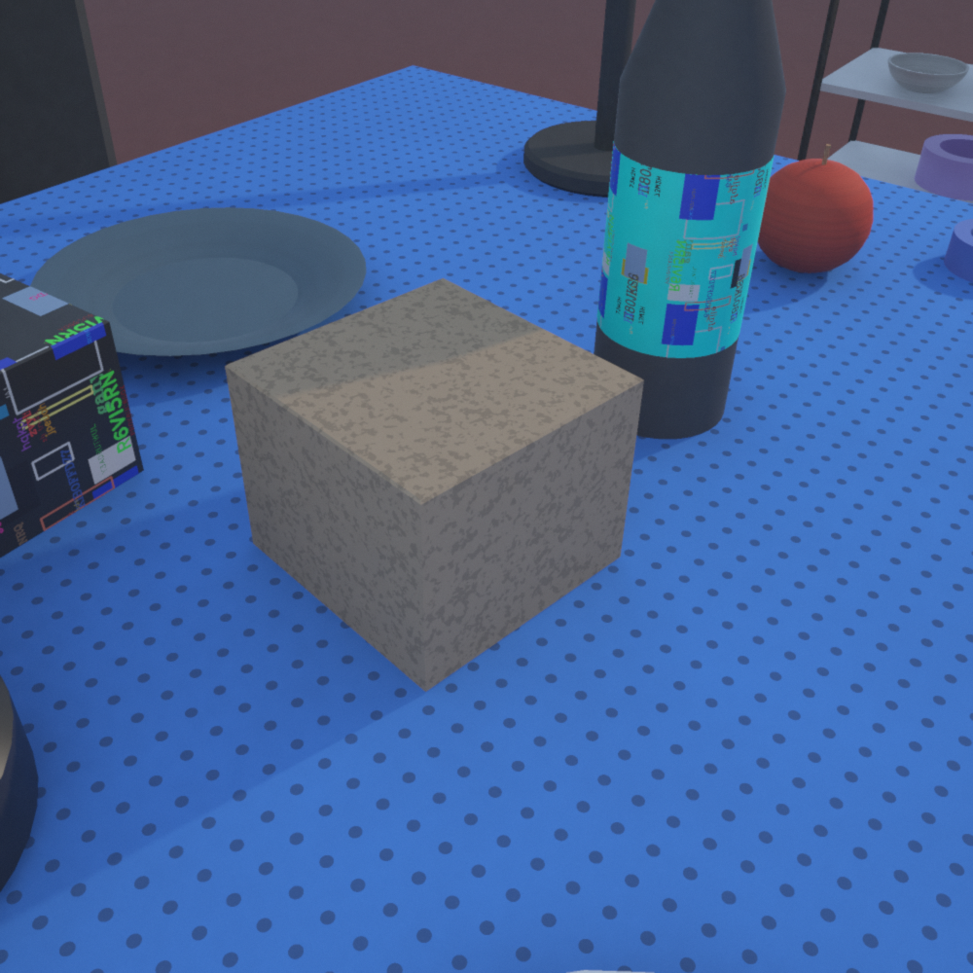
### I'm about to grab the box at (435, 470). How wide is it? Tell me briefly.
Best guess: 131 mm.

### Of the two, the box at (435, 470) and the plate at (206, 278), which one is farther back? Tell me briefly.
The plate, by depth.

